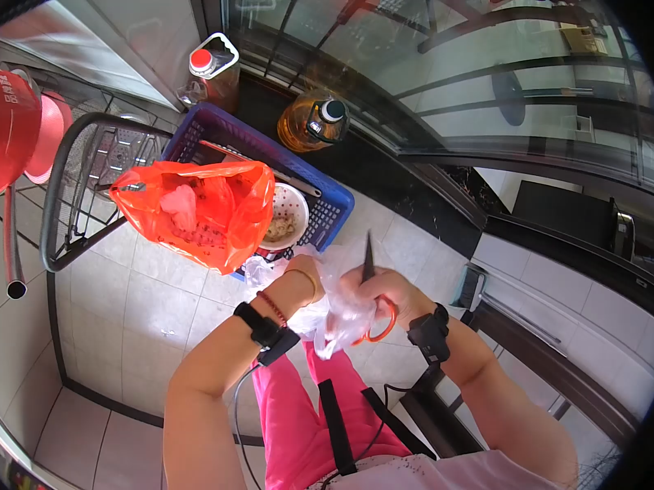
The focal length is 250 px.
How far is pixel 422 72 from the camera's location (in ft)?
2.71

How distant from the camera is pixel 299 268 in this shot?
1.212 feet

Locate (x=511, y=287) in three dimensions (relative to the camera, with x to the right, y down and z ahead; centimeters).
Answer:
(101.6, 23.3, 109.5)

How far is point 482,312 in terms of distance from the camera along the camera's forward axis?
1370 millimetres

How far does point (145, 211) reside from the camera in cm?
35.1

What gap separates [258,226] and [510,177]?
1.51 m

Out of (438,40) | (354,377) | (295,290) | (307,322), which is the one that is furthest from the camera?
(438,40)

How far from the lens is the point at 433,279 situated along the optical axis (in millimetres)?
1223

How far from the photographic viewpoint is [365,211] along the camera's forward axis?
0.96 meters

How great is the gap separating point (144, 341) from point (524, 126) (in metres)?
2.44

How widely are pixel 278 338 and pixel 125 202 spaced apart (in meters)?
0.33

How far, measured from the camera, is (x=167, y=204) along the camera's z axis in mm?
520

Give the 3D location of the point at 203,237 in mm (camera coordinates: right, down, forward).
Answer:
(-323, -18, 605)

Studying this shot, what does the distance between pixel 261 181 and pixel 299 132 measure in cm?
26.7

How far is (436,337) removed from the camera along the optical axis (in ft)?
0.91

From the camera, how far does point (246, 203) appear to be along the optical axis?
0.48 meters

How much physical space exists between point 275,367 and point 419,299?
0.41 metres

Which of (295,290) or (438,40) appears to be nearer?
(295,290)

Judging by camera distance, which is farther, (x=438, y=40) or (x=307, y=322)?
(x=438, y=40)

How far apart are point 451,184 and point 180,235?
1120 millimetres

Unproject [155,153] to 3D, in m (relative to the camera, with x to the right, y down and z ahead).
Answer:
(-0.491, -0.268, 0.570)

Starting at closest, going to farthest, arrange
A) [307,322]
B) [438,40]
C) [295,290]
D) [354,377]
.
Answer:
[295,290], [307,322], [354,377], [438,40]

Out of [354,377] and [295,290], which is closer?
[295,290]
